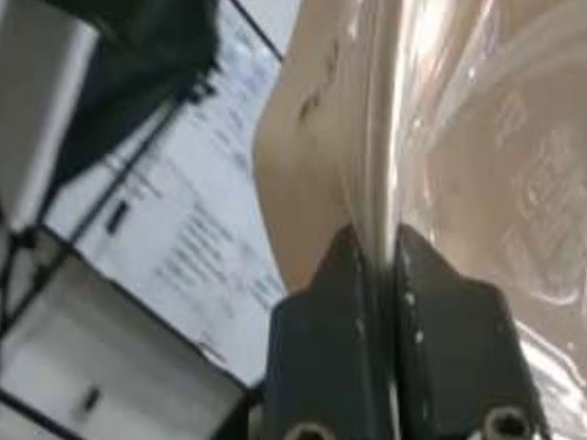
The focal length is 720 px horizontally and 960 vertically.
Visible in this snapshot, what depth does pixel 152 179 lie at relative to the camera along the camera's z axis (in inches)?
104.54

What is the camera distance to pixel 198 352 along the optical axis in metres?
2.98

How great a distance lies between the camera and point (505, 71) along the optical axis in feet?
0.58

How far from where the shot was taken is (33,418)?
9.497 ft

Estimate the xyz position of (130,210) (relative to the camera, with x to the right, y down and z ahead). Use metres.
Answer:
(-0.593, -0.027, 2.645)

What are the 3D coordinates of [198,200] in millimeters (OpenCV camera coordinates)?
(-364, -58, 2787)

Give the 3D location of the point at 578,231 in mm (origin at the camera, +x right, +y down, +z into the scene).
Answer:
(77, 2, 192)

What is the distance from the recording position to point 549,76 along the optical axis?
0.597 feet

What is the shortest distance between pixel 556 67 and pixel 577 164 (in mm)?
21

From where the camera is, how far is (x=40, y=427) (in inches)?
115.22

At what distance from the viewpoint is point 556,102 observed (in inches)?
7.24

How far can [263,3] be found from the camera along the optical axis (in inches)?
116.48

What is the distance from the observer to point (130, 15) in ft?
1.96
